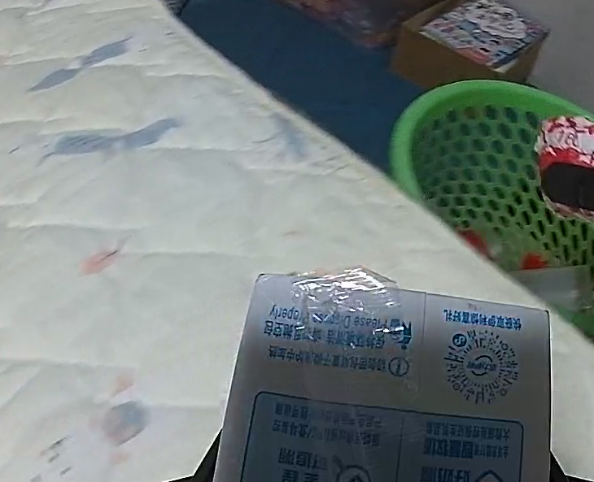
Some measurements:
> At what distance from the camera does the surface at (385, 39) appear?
93.9cm
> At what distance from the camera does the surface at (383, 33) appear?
93.0cm
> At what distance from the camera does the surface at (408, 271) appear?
25.0cm
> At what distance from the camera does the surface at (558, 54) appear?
89.3cm
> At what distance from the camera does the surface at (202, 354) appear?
21.6cm
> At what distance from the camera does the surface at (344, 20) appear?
95.1cm
